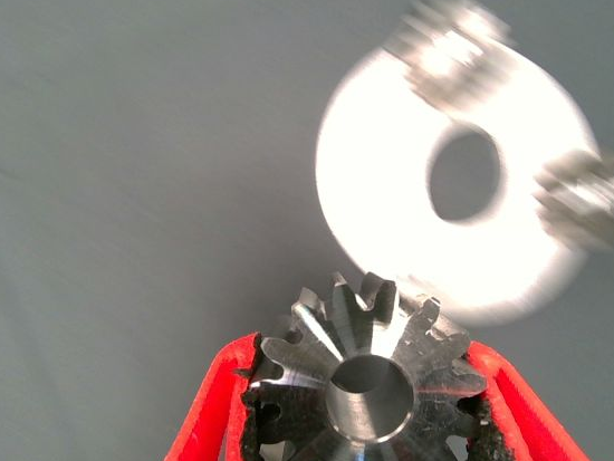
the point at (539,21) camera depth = 228 mm
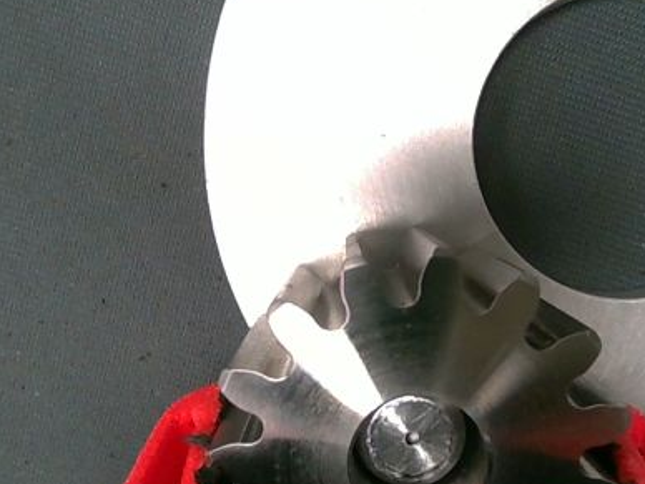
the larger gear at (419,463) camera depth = 76 mm
